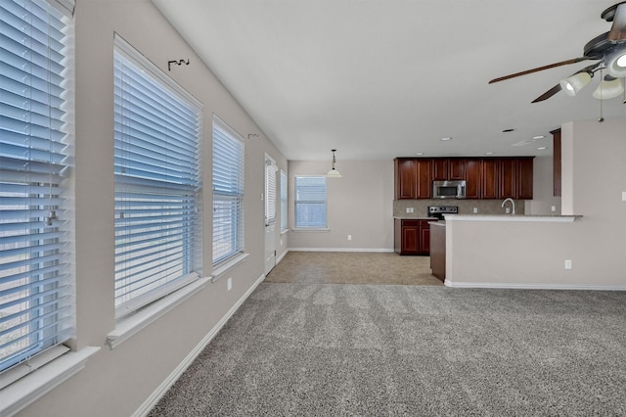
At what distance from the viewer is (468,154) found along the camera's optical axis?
6.31 metres

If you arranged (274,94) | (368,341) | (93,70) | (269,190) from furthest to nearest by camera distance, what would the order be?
(269,190) > (274,94) > (368,341) > (93,70)

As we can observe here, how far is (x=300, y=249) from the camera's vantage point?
7.26m

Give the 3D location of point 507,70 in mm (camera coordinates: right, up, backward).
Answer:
(1673, 1184, -2430)

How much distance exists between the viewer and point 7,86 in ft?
3.09

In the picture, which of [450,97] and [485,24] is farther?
[450,97]

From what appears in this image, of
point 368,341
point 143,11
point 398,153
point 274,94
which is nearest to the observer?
point 143,11

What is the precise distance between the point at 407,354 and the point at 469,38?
93.5 inches

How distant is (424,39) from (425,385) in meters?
2.34

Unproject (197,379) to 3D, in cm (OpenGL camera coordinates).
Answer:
(-79, -116, -192)

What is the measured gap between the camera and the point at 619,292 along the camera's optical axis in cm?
377

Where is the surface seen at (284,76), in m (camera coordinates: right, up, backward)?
(-0.26, 1.19, -2.54)

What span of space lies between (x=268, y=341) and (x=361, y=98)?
8.44 feet

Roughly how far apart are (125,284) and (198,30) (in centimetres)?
167

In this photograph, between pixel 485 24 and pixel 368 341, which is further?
pixel 368 341

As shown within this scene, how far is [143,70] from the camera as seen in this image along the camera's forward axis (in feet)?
5.32

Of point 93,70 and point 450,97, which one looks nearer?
point 93,70

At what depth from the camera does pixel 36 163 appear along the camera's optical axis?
40.5 inches

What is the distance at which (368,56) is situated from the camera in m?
2.19

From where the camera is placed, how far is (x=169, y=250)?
1920 millimetres

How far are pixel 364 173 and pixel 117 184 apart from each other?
623 centimetres

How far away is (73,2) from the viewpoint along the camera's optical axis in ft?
3.77

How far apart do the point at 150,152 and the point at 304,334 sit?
6.36ft
